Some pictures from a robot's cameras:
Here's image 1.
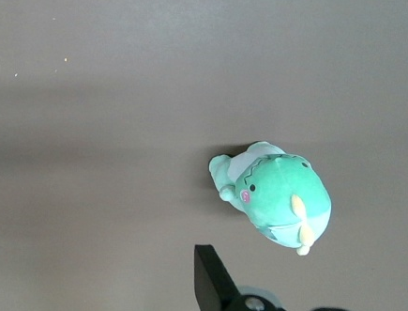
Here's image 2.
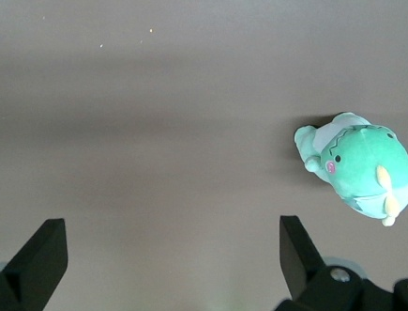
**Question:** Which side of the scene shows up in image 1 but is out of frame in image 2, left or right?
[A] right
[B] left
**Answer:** A

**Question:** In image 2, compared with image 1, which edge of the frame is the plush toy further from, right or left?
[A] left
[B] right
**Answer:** A

